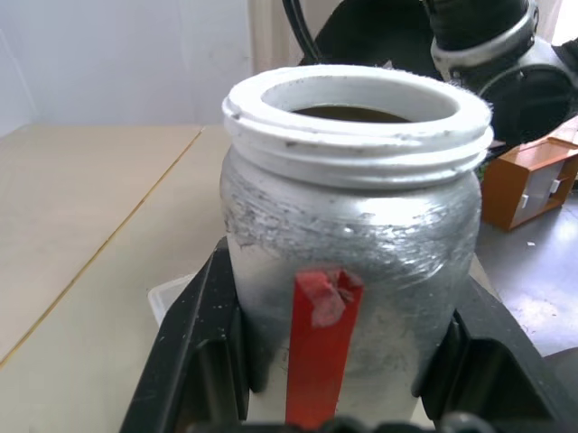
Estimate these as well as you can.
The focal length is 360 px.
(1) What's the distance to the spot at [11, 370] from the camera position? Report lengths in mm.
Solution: Approximately 256mm
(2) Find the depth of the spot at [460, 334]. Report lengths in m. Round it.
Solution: Approximately 0.06m
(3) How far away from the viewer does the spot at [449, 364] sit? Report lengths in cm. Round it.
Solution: Approximately 6cm
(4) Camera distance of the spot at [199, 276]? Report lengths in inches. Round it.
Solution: Approximately 3in
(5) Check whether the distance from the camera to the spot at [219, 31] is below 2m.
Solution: Yes
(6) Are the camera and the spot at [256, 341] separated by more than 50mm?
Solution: Yes
